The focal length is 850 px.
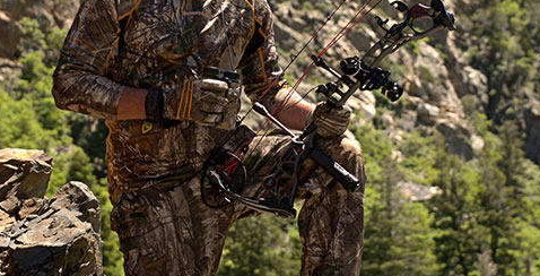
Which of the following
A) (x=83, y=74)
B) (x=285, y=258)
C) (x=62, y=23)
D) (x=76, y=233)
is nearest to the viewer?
(x=83, y=74)

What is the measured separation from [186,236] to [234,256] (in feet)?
84.7

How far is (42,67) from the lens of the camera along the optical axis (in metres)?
45.6

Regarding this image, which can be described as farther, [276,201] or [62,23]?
[62,23]

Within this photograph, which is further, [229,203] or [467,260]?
[467,260]

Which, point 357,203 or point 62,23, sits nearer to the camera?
point 357,203

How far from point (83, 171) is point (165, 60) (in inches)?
1108

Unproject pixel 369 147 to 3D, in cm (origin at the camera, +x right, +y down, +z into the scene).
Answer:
(729, 70, 6132)

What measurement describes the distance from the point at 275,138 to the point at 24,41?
42876 mm

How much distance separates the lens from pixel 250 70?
6.37 meters

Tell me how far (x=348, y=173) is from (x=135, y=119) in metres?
1.48

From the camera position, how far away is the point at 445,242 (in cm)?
5270

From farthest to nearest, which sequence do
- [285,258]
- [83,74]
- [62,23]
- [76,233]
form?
1. [62,23]
2. [285,258]
3. [76,233]
4. [83,74]

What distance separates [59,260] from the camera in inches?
251

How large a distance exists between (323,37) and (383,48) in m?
59.8

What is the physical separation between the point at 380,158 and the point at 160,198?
182ft

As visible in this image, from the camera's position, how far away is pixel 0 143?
38152 millimetres

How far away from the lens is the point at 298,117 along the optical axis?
6229mm

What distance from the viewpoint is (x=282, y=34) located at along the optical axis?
63.4 metres

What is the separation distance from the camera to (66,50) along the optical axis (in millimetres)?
5611

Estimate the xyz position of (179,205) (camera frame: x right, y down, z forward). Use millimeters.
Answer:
(-619, 459, 5863)

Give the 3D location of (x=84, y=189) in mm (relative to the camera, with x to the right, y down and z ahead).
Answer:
(-1598, 441, 7449)

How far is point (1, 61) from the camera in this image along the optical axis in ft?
146
